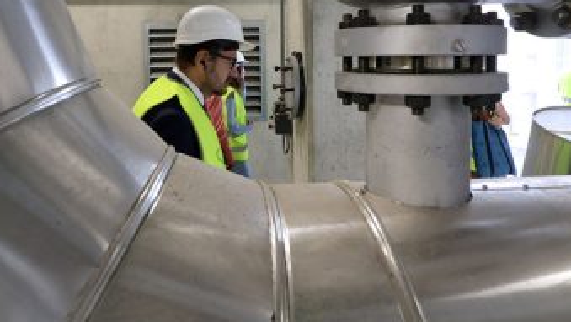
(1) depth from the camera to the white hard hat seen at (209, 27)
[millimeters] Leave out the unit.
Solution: 2653
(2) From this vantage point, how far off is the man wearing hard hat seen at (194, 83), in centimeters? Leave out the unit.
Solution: 259.1
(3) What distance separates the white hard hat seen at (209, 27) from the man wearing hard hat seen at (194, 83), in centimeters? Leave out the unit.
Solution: 24.5
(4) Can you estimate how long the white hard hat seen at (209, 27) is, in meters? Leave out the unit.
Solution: 0.266
